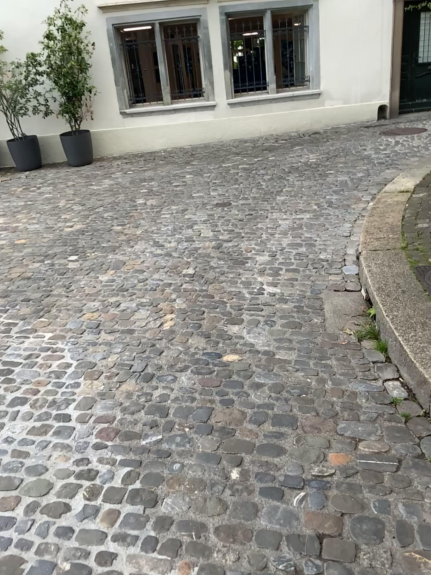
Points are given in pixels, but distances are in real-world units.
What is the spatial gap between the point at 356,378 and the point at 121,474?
1239mm

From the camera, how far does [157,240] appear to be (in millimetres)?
4654

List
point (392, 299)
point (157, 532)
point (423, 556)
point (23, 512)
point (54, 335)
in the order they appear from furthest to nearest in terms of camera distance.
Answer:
point (54, 335), point (392, 299), point (23, 512), point (157, 532), point (423, 556)

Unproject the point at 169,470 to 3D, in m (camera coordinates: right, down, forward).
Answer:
(-0.18, 0.74, 2.07)

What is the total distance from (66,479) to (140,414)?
0.46m

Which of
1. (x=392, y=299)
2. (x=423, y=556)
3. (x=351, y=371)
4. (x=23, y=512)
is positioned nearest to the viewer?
(x=423, y=556)

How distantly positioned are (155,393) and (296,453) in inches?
31.8

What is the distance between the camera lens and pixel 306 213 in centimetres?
486

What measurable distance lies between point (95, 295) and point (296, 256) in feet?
5.17

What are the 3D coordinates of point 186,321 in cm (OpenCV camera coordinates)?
(-19, 22, 326)

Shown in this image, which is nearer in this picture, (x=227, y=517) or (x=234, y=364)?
(x=227, y=517)

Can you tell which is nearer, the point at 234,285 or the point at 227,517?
the point at 227,517

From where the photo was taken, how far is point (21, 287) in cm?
408

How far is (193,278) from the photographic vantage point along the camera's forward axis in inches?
151

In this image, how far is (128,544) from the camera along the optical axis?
1755mm

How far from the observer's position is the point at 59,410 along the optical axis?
2518mm

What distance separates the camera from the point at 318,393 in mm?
2483

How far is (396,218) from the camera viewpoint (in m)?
4.04

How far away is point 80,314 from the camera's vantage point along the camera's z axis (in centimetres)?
350

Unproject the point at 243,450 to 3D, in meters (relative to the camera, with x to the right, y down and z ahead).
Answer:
(0.12, 0.68, 2.14)

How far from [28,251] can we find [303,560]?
4040 millimetres

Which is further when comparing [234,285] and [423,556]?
[234,285]

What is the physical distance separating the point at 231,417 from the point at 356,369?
2.44 feet
